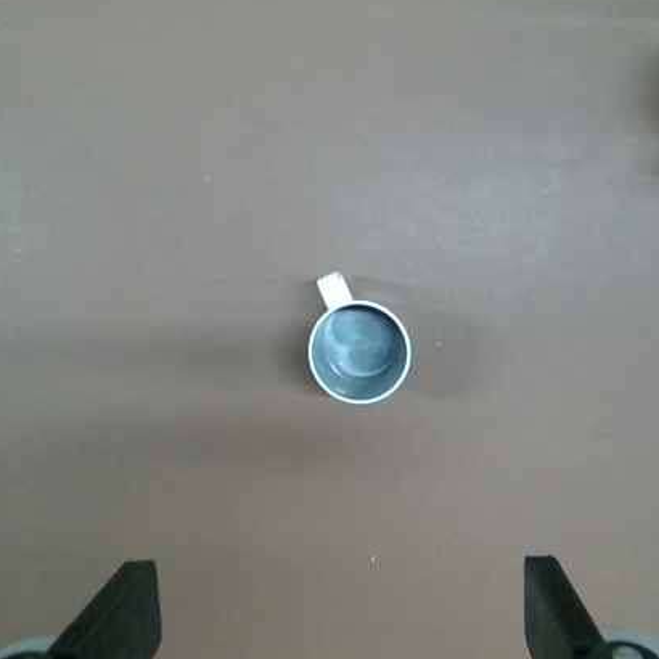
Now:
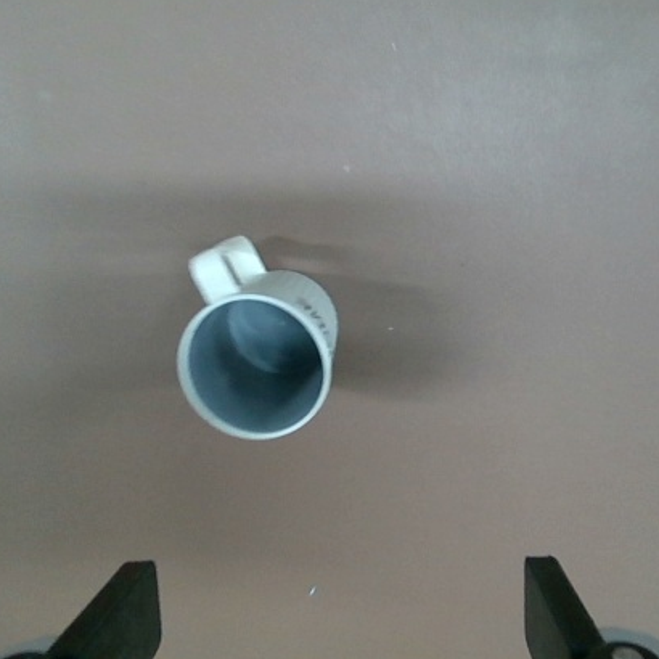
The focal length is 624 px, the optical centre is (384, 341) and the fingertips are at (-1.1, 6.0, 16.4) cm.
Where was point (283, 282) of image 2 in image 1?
[372, 301]
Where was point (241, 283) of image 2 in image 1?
[350, 296]
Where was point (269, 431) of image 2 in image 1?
[363, 398]
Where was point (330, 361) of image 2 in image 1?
[411, 351]
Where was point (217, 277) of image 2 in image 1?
[335, 289]
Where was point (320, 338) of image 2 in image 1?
[405, 331]
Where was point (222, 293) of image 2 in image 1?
[340, 300]
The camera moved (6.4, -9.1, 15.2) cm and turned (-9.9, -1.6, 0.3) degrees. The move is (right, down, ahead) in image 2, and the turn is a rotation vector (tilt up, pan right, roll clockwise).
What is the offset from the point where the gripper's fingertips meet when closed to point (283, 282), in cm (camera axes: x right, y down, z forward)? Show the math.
Match in image 1: (372, 301)
Lens distortion: small
With the camera's turn undone = (372, 301) rotated by (9.9, 1.6, -0.3) degrees = (389, 190)
Parallax in x = 389 − 283 = 106 px
Pixels from centre = 389 − 384 = 5 px
Depth = (focal length × move right − pixels from centre × move ahead) ÷ parallax = (624 × 6.4 − 5 × 15.2) ÷ 106 = (3993.6 − 76) ÷ 106 = 3917.6 ÷ 106 = 37.0 cm
Right of the camera = (x − centre x) × depth ÷ focal length = (283 − 384) × 37.0 ÷ 624 = -6.0 cm
Down from the camera = (y − centre y) × depth ÷ focal length = (282 − 341) × 37.0 ÷ 624 = -3.5 cm
From the fingertips = (right, down, depth) − fingertips = (-6.0, -3.5, 37.0) − (-1.1, 6.0, 16.4) = (-4.9, -9.5, 20.6) cm
Between the fingers? no
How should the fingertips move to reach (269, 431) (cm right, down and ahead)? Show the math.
Match in image 1: (363, 398)
Lens distortion: small
With the camera's turn undone = (363, 398) rotated by (9.9, 1.6, -0.3) degrees = (381, 290)
Parallax in y = 290 − 431 = -141 px
Pixels from centre = 290 − 341 = -51 px
Depth = (focal length × move down − pixels from centre × move ahead) ÷ parallax = (624 × (-9.1) − (-51) × 15.2) ÷ (-141) = (-5678.4 − (-775.2)) ÷ (-141) = -4903.2 ÷ (-141) = 34.8 cm
Right of the camera = (x − centre x) × depth ÷ focal length = (269 − 384) × 34.8 ÷ 624 = -6.4 cm
Down from the camera = (y − centre y) × depth ÷ focal length = (431 − 341) × 34.8 ÷ 624 = 5.0 cm
From the fingertips = (right, down, depth) − fingertips = (-6.4, 5.0, 34.8) − (-1.1, 6.0, 16.4) = (-5.3, -1.0, 18.4) cm
Between the fingers? no
